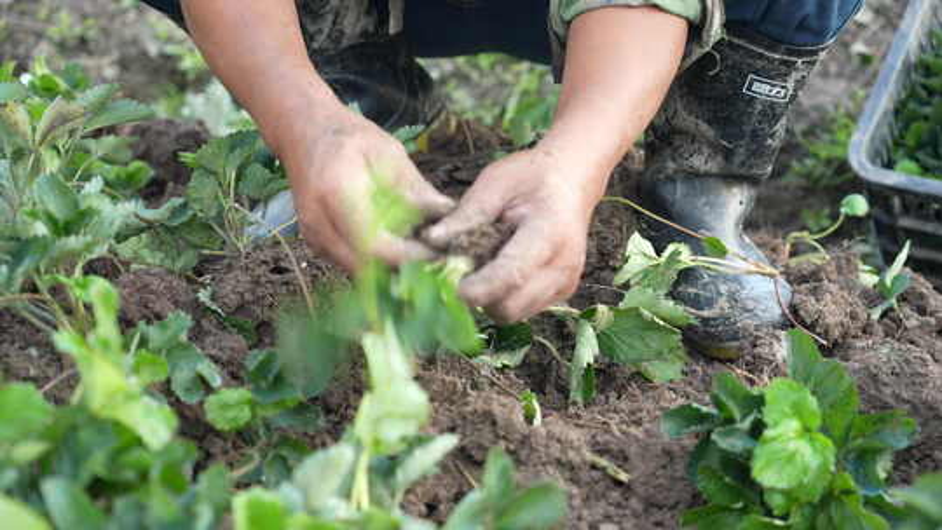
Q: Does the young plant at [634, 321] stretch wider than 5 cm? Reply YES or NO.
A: YES
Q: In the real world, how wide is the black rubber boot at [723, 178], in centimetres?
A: 10.6 cm
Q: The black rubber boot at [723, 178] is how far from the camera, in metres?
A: 1.571 m
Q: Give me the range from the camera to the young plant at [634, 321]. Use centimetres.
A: 133.3 cm
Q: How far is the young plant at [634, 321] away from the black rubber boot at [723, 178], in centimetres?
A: 28.7 cm
